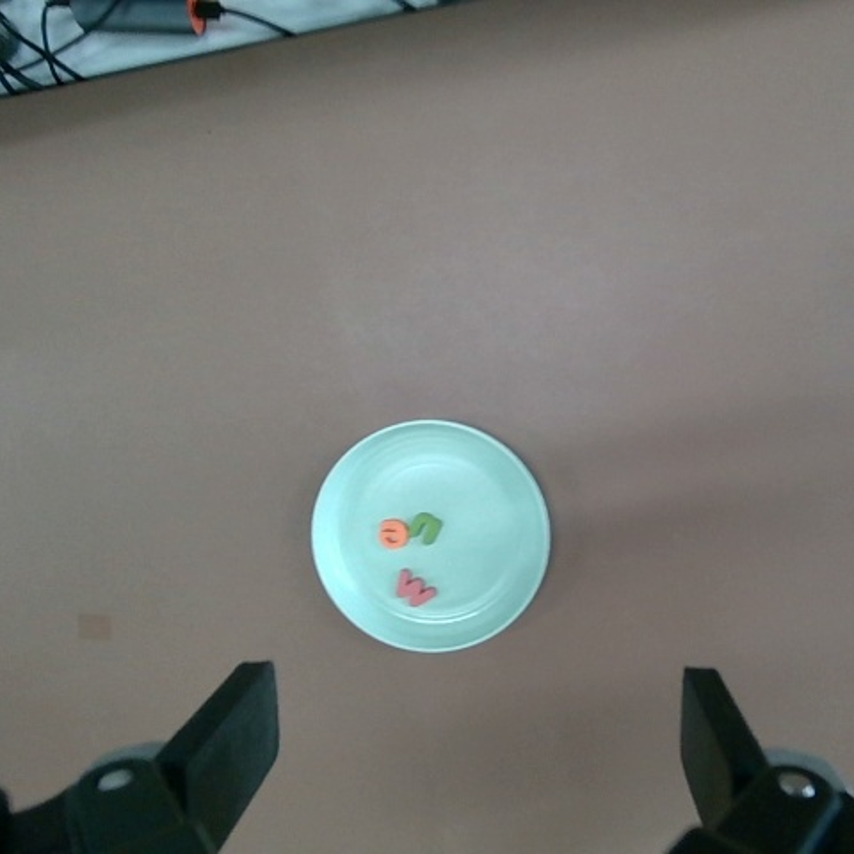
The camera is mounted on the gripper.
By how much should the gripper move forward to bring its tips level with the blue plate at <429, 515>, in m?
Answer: 0.428m
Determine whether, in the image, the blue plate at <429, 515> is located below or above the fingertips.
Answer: above
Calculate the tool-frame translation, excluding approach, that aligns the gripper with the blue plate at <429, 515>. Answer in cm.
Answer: left: 7.3cm, down: 6.4cm
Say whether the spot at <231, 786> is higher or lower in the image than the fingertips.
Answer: lower
